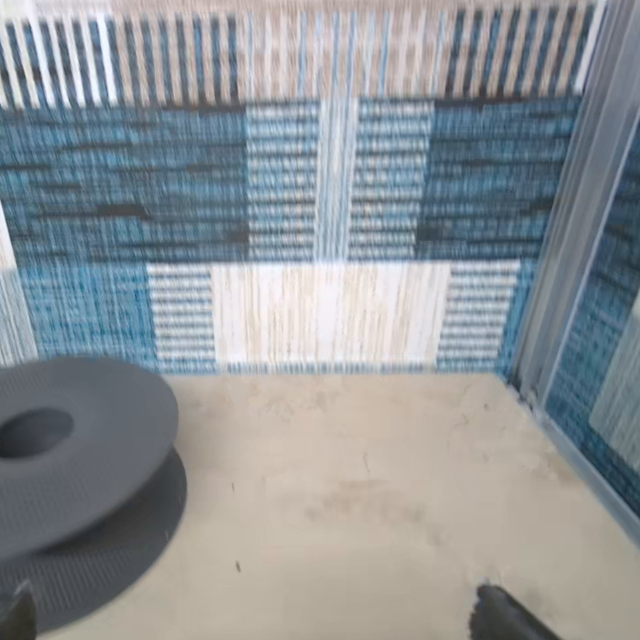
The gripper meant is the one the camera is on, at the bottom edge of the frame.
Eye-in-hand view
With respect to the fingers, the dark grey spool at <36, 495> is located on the left.
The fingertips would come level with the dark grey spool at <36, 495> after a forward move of 14.0 centimeters.
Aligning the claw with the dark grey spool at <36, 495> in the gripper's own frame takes 12.3 centimeters left and 9.4 centimeters down.
